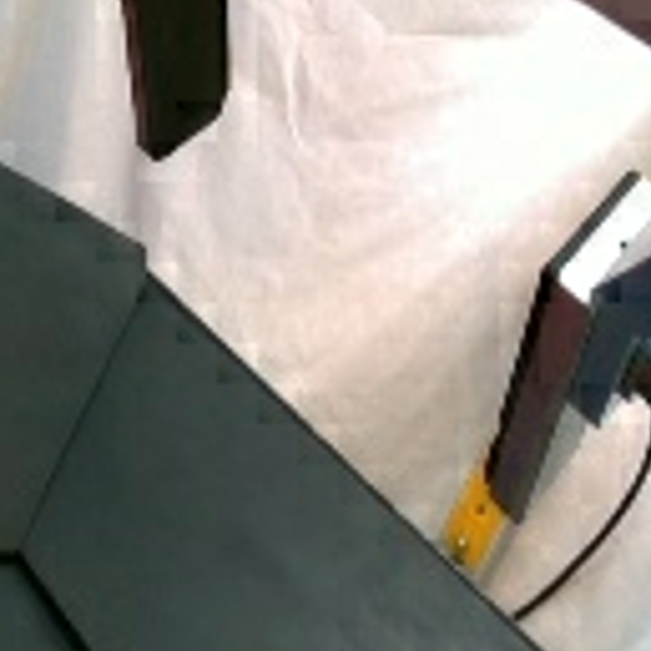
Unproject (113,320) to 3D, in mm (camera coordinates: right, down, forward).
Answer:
(-168, -3, 620)

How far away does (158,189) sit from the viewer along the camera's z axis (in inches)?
32.37

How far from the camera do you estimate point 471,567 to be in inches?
22.32

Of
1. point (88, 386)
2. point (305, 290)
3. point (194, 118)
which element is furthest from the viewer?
point (305, 290)

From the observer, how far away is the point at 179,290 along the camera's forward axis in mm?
783

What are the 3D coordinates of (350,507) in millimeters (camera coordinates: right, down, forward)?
(17, 94, 539)

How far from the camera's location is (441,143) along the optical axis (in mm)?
705

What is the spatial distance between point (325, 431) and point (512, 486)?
1.813 ft

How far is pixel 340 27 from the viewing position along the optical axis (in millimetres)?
778

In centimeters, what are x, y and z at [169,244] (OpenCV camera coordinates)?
(-15.9, -6.0, 80.2)

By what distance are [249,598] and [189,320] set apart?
205 millimetres

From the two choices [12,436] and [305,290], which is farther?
[305,290]

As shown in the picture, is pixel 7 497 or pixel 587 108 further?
pixel 587 108

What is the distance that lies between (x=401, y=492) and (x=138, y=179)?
0.39 m

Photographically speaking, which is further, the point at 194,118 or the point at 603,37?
the point at 603,37

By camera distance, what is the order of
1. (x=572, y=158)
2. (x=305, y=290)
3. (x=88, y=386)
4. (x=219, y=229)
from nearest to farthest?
(x=88, y=386) → (x=572, y=158) → (x=305, y=290) → (x=219, y=229)

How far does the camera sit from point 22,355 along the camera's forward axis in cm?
53.2

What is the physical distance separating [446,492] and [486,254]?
0.15 m

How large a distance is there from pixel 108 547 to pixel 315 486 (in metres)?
0.14

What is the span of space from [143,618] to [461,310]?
32.2 cm

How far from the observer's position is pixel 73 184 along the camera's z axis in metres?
0.85

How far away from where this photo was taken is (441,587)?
0.51 meters

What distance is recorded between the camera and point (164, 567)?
0.50 m
